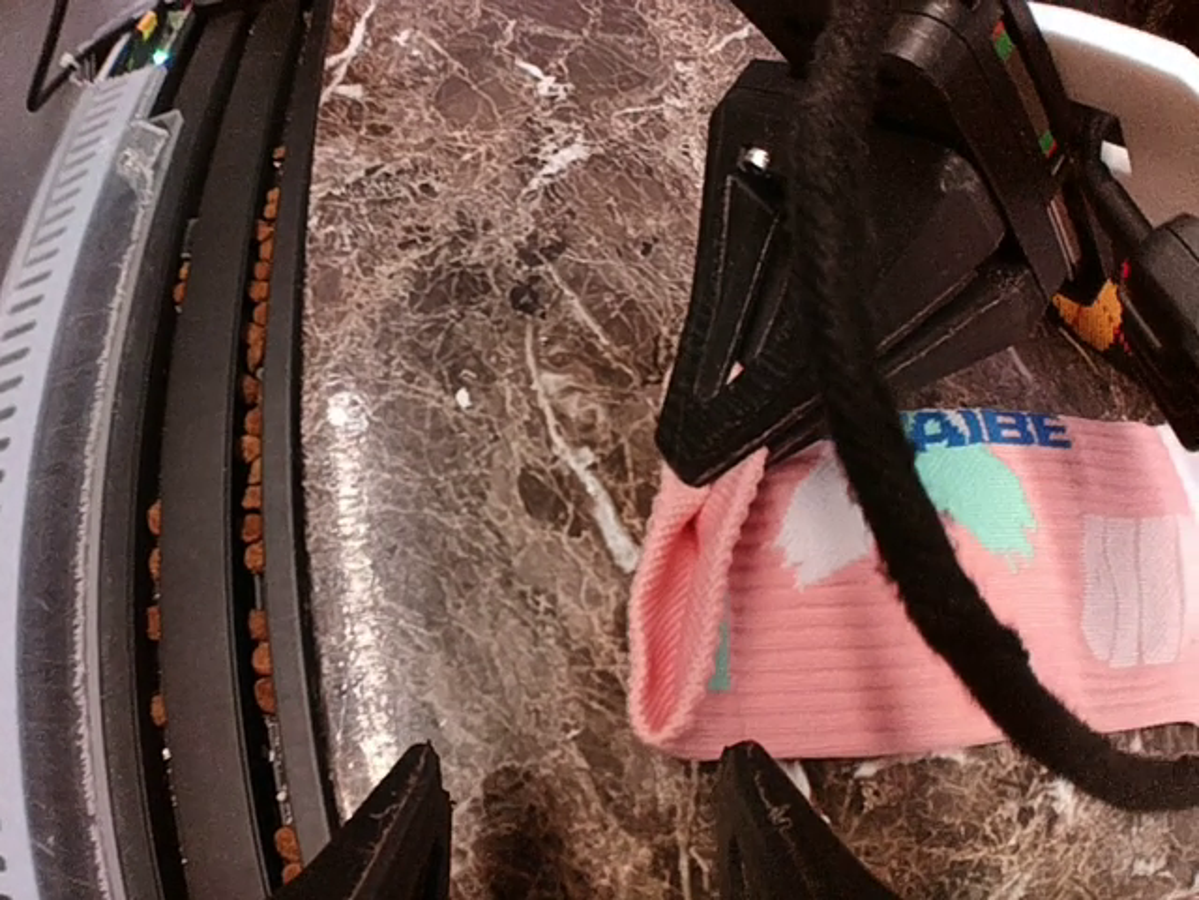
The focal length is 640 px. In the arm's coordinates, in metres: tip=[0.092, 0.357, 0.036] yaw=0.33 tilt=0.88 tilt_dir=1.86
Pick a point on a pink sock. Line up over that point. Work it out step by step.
Pink sock: pixel (772, 636)
Where the gripper would land: (577, 767)
Offset right in the image ≈ 0.041 m
Offset up in the image ≈ 0.026 m
Image right, in the arm's axes = (cos(yaw), sin(yaw)) = (cos(0.33), sin(0.33)) = (0.946, 0.324)
Image up, in the arm's axes = (-sin(yaw), cos(yaw)) = (-0.324, 0.946)
Move = offset right × image right + offset up × image up = 0.041 × (0.946, 0.324) + 0.026 × (-0.324, 0.946) = (0.030, 0.038) m
New position = tip + move = (0.092, 0.357) + (0.030, 0.038) = (0.122, 0.395) m
Length of the move = √(0.030² + 0.038²) = 0.048 m
Lined up to begin with (within 0.02 m)? 0.048 ≥ 0.02, so no
